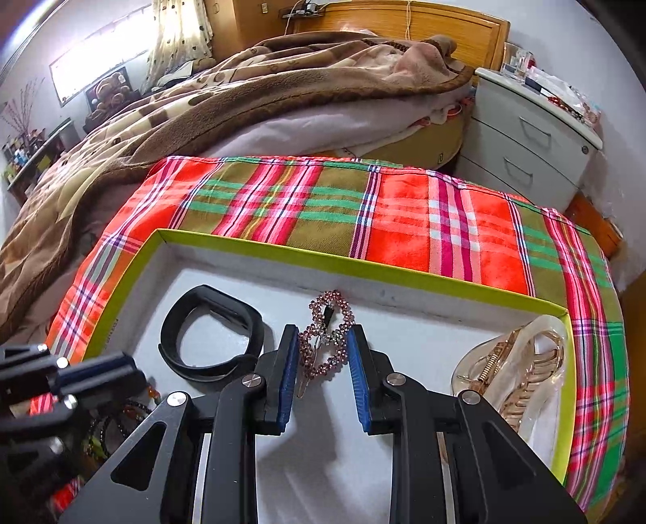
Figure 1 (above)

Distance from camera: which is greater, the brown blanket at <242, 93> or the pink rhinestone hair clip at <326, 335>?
The brown blanket.
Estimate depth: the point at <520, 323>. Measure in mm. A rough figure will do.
Approximately 108 mm.
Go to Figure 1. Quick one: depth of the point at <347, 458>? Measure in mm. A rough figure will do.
Approximately 94 mm.
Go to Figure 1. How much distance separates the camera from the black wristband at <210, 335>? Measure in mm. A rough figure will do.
Approximately 134 mm.
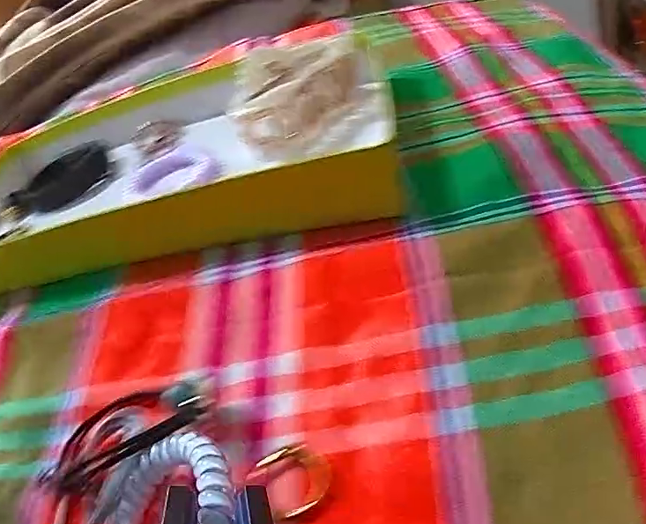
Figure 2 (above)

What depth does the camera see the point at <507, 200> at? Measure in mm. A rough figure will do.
Approximately 213 mm.
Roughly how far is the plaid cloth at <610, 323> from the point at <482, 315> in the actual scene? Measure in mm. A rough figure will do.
Approximately 45 mm.
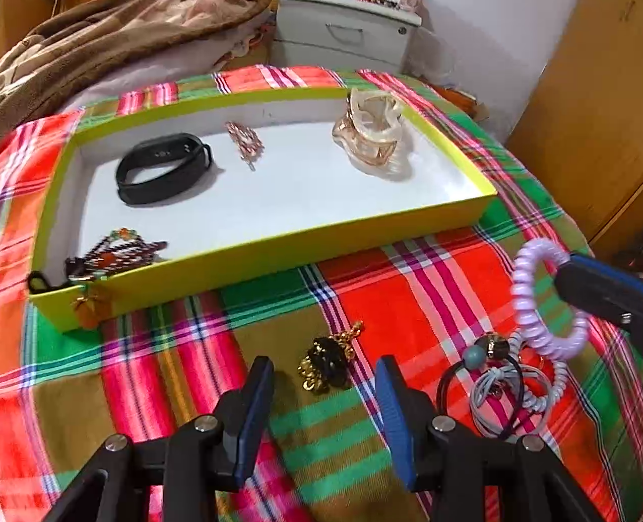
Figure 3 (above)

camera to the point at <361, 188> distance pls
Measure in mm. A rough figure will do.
Approximately 208 mm.
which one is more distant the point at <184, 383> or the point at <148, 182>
The point at <148, 182>.
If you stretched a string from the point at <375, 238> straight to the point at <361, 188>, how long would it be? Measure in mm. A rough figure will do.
Approximately 55 mm.
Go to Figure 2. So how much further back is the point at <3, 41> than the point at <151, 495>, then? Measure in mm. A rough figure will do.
Approximately 1055 mm.
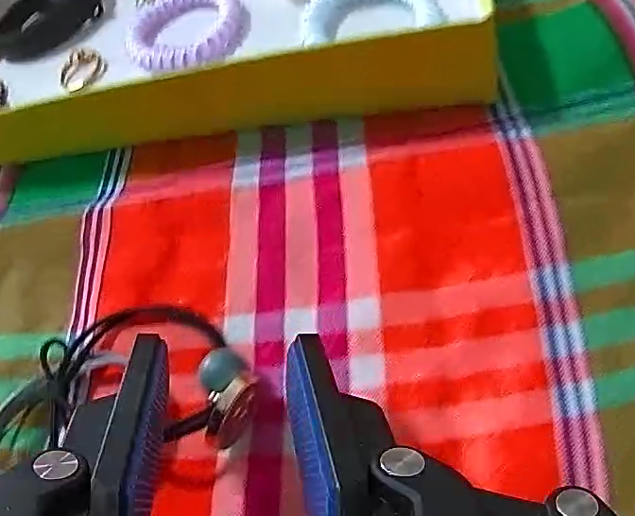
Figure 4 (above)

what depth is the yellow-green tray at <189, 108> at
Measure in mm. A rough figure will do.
Approximately 183 mm.
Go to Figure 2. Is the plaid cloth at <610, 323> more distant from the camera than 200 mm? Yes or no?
No.
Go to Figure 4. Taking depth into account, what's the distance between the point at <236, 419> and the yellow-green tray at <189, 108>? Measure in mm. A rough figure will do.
Approximately 102 mm.
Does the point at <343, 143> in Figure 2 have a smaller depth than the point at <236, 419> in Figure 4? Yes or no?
No.
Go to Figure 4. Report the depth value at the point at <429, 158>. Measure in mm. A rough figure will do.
Approximately 172 mm.
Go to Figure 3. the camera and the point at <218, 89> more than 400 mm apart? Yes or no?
No.
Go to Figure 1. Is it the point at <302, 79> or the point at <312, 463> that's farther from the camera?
The point at <302, 79>.
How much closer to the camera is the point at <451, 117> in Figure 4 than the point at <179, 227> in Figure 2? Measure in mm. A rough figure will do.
50 mm.
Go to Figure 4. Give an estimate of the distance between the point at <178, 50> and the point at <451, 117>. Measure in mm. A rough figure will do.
Approximately 109 mm.
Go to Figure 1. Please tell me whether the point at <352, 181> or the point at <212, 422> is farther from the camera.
The point at <352, 181>.
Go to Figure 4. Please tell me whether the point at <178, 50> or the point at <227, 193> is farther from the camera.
The point at <178, 50>.
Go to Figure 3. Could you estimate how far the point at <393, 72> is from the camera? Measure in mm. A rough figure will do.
Approximately 761 mm.
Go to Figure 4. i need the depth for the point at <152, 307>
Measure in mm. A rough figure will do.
Approximately 166 mm.
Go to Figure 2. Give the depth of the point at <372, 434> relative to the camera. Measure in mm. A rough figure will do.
Approximately 151 mm.
